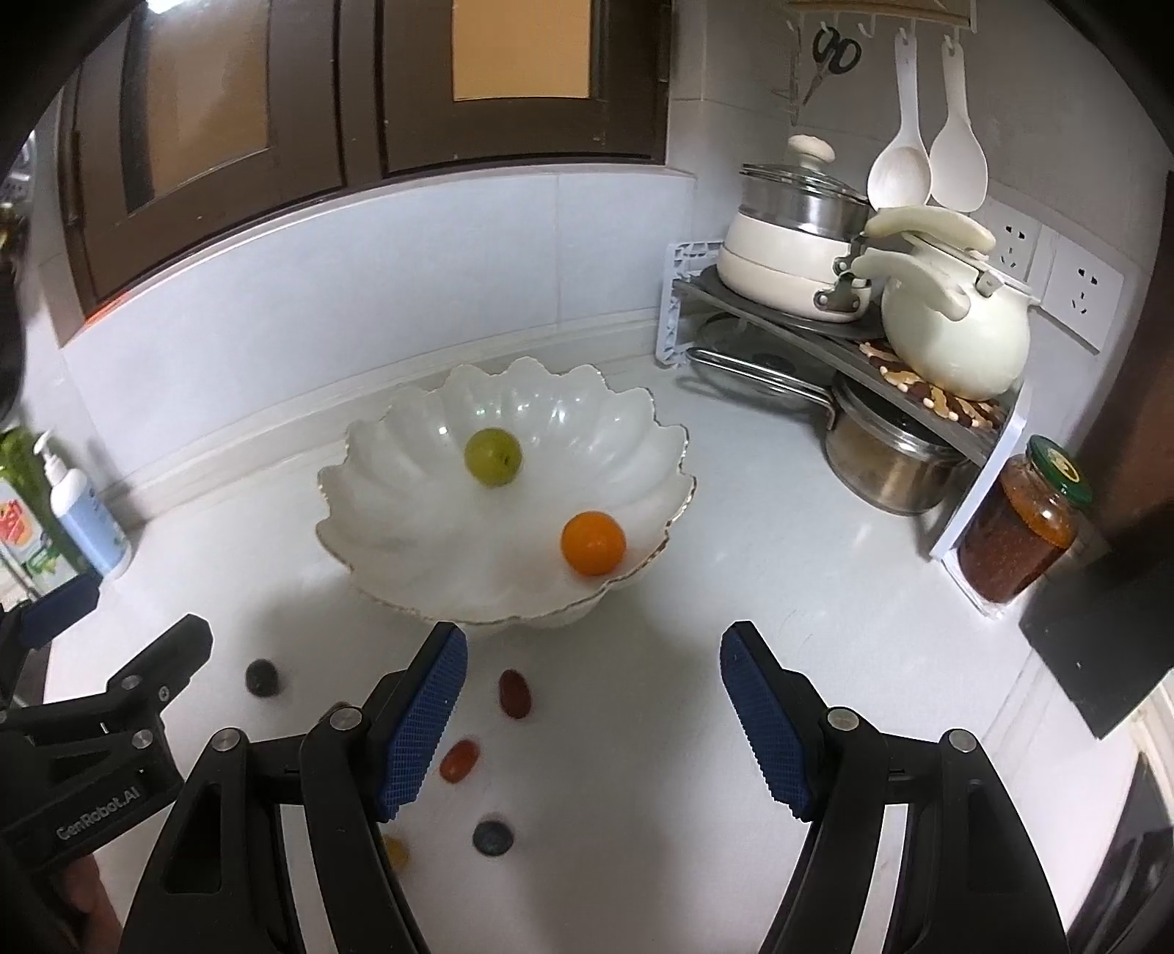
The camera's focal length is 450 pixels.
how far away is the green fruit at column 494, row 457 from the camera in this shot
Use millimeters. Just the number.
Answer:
368
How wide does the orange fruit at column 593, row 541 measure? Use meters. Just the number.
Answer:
0.045
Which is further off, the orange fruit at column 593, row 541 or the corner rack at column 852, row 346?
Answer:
corner rack
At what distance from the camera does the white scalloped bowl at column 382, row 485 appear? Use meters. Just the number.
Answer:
0.354
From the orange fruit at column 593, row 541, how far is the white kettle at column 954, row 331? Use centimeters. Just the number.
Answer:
33.4
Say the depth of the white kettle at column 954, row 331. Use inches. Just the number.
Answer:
10.0
